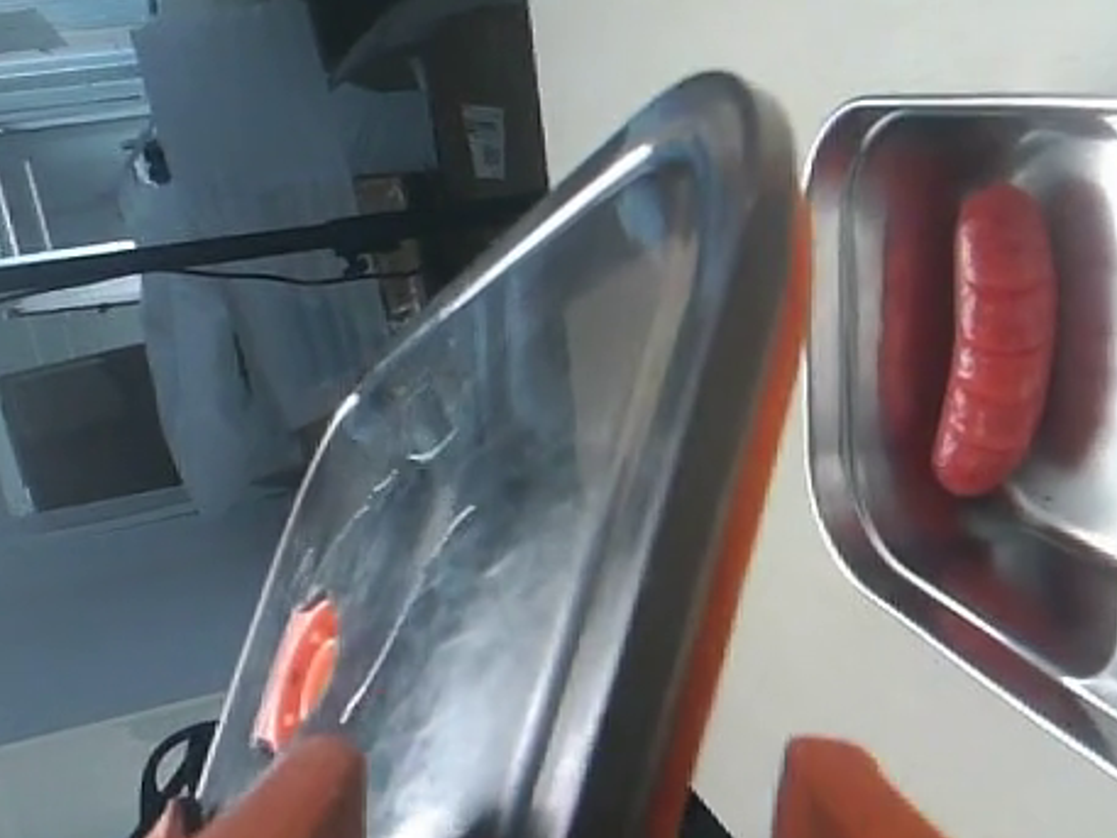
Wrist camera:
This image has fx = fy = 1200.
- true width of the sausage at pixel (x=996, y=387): 0.03 metres
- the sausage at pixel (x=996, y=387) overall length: 0.09 metres
